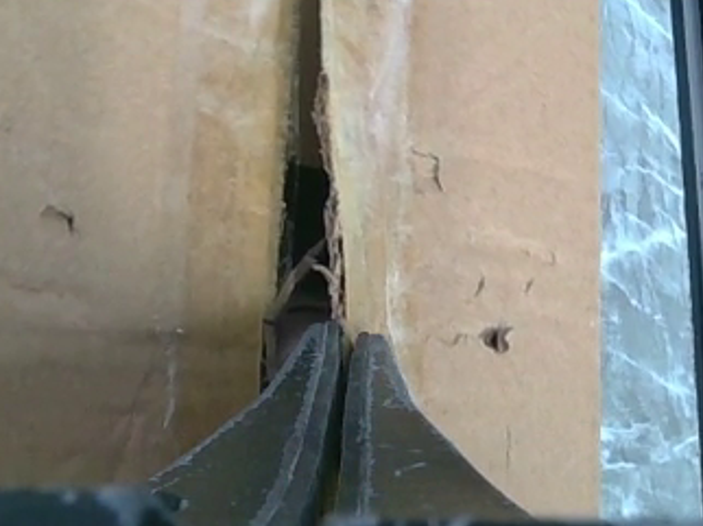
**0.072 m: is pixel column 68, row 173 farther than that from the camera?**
Yes

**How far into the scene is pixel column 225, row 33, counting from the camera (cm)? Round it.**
About 15 cm.

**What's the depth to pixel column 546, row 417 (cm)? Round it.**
The depth is 18 cm.

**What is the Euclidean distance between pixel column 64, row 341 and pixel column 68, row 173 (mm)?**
It comes to 25 mm.

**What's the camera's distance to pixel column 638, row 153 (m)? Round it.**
Estimated at 0.37 m.

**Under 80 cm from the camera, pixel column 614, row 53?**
Yes

